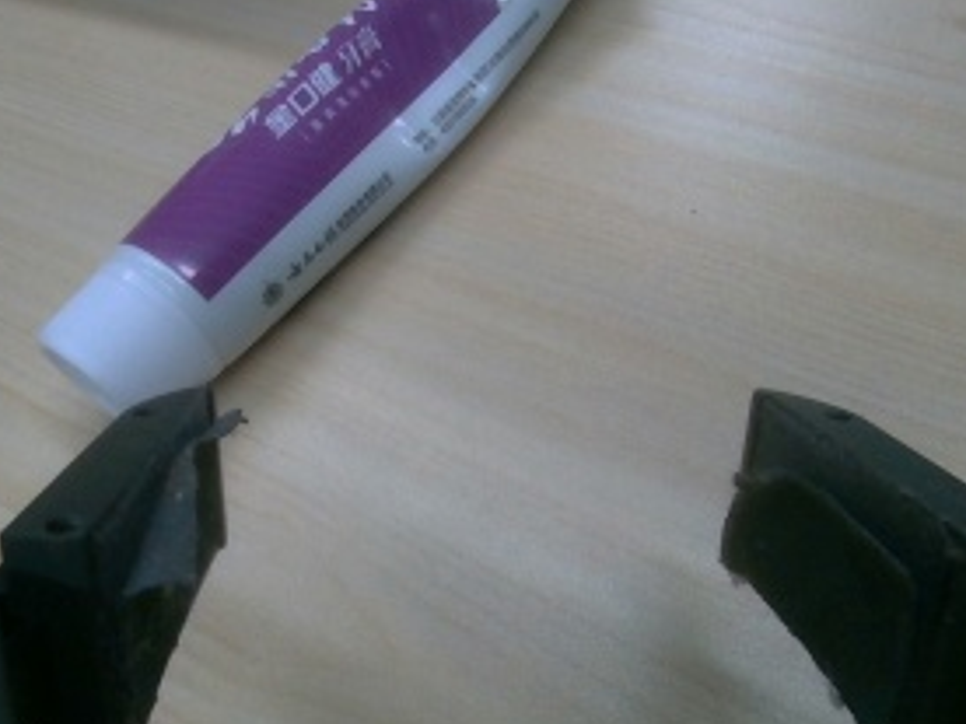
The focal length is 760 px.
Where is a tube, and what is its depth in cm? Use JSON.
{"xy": [379, 99], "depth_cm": 15.6}
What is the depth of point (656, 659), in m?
0.118
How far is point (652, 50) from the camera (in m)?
0.188
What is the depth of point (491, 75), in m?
0.169
